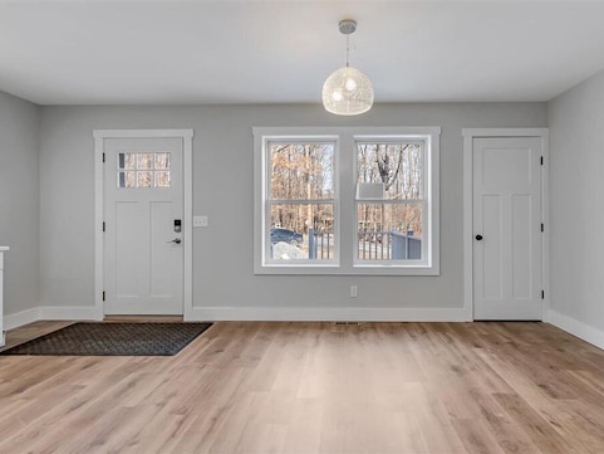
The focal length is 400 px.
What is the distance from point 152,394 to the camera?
271 cm

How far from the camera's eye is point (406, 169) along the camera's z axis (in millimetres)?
4636

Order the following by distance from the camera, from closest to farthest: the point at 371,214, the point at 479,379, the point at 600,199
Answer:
the point at 479,379
the point at 600,199
the point at 371,214

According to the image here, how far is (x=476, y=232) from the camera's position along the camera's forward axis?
439 centimetres

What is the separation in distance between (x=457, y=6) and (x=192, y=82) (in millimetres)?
2552

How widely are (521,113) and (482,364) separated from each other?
2903mm

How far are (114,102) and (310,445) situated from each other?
14.2 ft

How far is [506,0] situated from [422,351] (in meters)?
2.71

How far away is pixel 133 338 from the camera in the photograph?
4.00m

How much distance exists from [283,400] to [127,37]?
2.80 meters

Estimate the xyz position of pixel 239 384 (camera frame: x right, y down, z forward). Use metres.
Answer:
(-0.43, 1.10, 2.82)

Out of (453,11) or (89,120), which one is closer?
(453,11)

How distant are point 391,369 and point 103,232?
3.68 meters

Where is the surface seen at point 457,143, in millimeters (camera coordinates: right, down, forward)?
(1798, -954, 4407)

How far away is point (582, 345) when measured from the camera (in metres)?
3.44

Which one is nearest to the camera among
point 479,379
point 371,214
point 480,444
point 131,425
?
point 480,444

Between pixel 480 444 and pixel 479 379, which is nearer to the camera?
pixel 480 444

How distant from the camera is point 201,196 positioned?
473 cm

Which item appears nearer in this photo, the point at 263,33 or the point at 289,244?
the point at 263,33

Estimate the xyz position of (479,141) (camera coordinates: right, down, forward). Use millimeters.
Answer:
(2043, -983, 4385)

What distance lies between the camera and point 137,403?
8.48ft

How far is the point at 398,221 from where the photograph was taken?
182 inches

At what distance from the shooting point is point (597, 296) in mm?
3414
